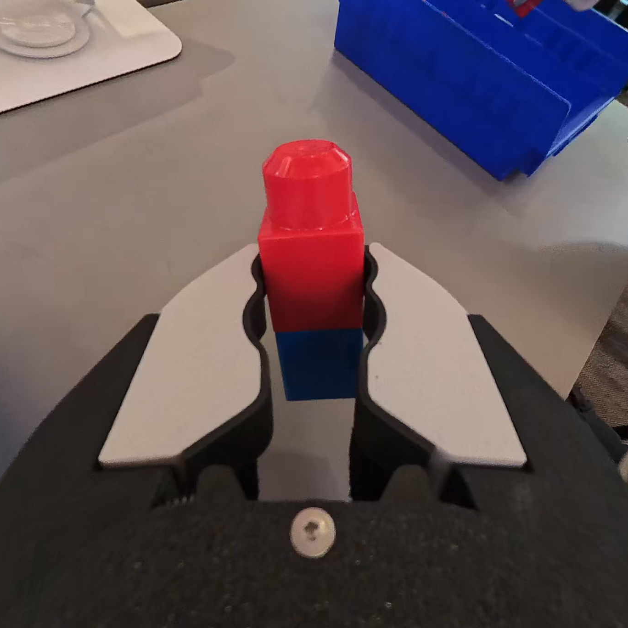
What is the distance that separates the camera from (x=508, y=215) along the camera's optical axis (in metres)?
0.364

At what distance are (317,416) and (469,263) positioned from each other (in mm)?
195

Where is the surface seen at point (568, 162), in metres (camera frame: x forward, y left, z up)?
(0.421, -0.305, 0.183)

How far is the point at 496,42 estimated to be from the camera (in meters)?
0.454

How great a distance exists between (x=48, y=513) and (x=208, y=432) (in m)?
0.024

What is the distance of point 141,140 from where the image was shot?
0.315 metres

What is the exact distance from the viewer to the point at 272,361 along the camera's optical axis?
263 millimetres

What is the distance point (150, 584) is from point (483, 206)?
15.56 inches

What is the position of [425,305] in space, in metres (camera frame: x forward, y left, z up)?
(0.096, -0.029, 0.003)

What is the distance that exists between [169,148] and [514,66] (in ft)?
1.014

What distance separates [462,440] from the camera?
6.7 cm

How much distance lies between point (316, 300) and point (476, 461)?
69 mm

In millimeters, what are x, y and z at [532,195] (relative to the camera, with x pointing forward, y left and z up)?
(384, -236, 130)

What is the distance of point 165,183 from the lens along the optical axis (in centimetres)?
30.2

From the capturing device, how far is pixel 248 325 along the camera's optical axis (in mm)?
93

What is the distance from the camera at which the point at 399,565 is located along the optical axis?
1.95 inches

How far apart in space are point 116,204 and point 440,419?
300 millimetres

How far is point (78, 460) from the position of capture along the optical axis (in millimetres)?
65
